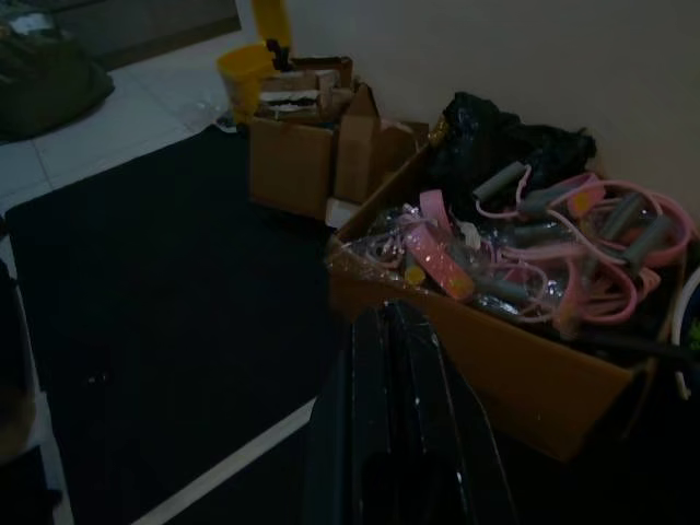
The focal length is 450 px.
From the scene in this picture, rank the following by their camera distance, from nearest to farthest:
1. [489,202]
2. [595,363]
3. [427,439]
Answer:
[427,439]
[595,363]
[489,202]

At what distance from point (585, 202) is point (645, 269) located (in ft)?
0.430

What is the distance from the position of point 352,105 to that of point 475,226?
55.4 cm

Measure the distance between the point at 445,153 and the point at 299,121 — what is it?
44.0 centimetres

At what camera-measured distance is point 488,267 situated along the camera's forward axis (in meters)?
0.695

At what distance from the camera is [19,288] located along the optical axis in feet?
3.992

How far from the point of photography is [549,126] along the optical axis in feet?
2.828

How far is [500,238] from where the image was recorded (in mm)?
734

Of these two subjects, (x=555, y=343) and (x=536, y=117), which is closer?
(x=555, y=343)

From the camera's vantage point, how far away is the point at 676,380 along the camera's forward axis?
0.614 m

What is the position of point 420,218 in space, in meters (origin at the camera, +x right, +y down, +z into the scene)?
(0.109, -0.069, 0.726)

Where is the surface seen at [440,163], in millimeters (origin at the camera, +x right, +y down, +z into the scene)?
(169, -188, 866)

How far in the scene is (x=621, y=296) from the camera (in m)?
0.660

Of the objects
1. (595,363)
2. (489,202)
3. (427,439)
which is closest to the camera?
(427,439)

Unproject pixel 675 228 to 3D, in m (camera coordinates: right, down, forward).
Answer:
(0.487, -0.049, 0.673)

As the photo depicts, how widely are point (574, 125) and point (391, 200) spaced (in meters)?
0.368

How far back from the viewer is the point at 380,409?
0.231 feet

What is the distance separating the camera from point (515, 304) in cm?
65.2

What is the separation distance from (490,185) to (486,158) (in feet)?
0.210

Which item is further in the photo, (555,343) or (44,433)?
(44,433)

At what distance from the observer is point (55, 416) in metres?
0.945

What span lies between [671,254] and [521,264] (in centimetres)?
21.4

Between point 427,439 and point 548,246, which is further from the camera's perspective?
point 548,246
